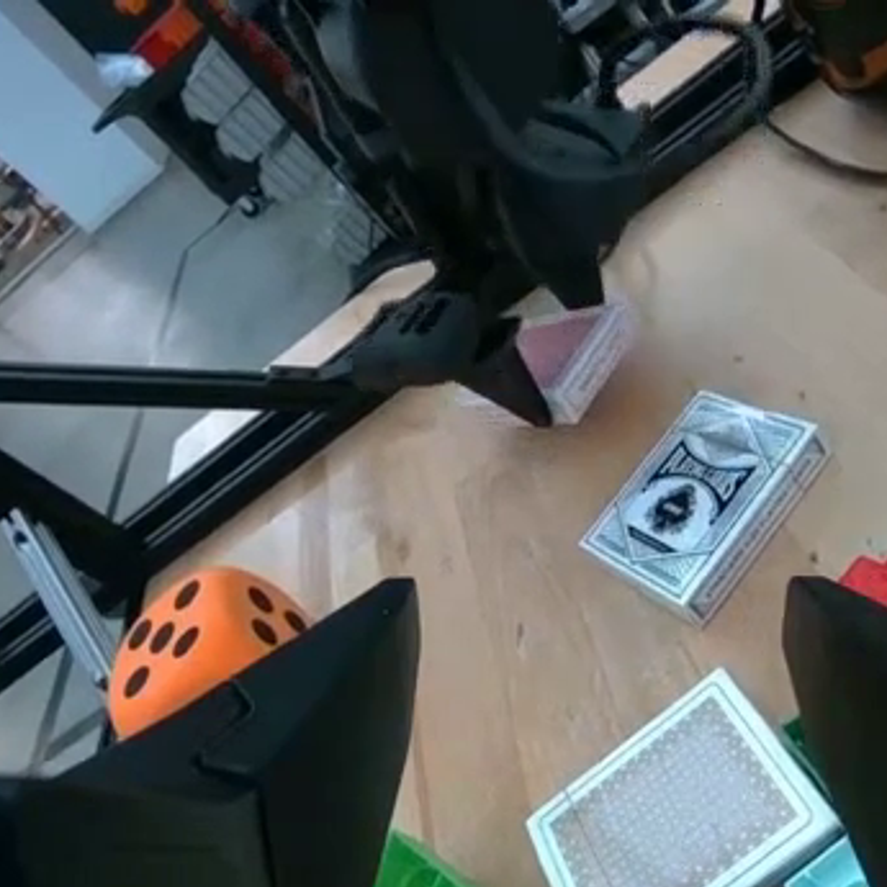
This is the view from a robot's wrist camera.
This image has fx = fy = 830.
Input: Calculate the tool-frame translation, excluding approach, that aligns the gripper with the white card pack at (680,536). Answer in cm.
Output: 5.3 centimetres to the right and 8.7 centimetres down
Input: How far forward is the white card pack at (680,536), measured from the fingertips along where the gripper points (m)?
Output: 0.205 metres
